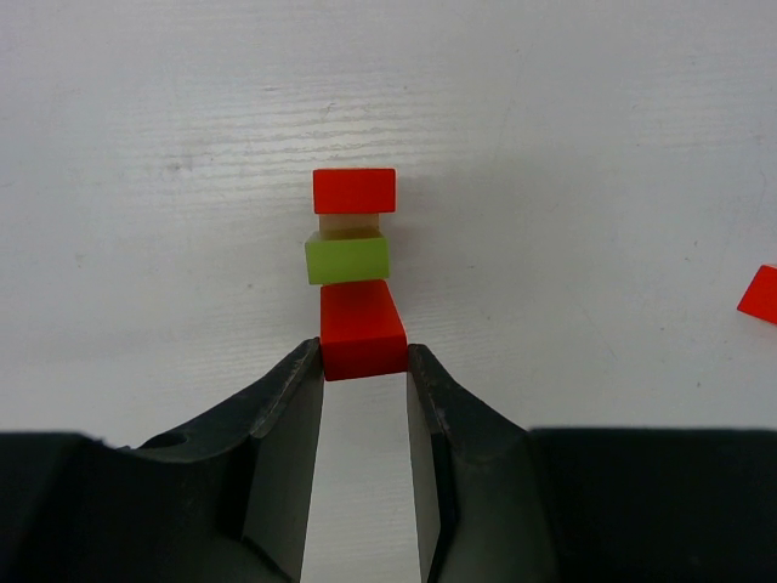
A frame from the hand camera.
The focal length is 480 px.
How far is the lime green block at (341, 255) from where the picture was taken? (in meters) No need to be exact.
Its depth is about 0.14 meters.
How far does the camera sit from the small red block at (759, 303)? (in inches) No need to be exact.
Around 9 inches.
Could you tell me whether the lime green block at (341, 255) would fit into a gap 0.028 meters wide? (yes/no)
Yes
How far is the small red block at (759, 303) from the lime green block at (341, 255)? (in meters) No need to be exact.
About 0.22 meters, straight-line.
